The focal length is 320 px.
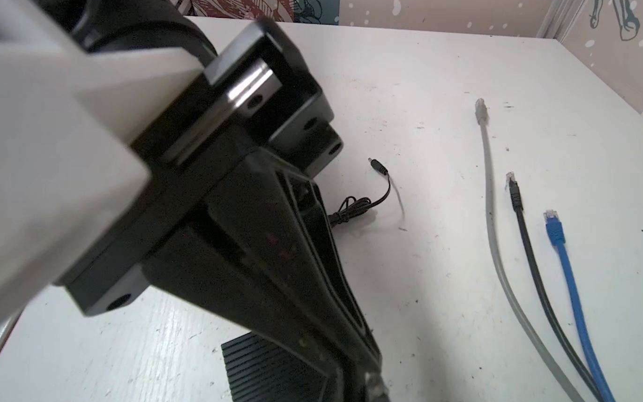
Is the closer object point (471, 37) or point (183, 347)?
point (183, 347)

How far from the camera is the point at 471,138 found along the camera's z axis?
382 millimetres

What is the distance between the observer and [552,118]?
41.9cm

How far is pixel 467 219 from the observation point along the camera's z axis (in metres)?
0.300

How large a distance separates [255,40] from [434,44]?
0.550 m

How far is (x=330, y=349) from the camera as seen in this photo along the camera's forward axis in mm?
98

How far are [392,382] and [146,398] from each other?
0.156m

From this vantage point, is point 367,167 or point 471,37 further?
point 471,37

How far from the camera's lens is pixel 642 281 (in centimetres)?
25.8

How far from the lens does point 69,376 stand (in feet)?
0.706

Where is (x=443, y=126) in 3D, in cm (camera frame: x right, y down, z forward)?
(15.9, -9.0, 39.7)

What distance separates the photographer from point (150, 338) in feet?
0.754

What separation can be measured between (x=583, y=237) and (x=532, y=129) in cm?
17.0

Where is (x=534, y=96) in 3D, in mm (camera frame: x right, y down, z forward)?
(328, -150, 456)

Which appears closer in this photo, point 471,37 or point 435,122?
point 435,122

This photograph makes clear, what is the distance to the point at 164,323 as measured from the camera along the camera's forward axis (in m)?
0.235

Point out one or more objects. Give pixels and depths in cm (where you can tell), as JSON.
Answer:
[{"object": "black cable", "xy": [533, 267]}, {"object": "thin wire", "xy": [348, 211]}, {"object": "plug", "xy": [376, 167], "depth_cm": 33.6}, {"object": "blue cable", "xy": [572, 283]}, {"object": "grey cable", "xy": [490, 225]}]

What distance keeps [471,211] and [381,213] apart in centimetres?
9.4
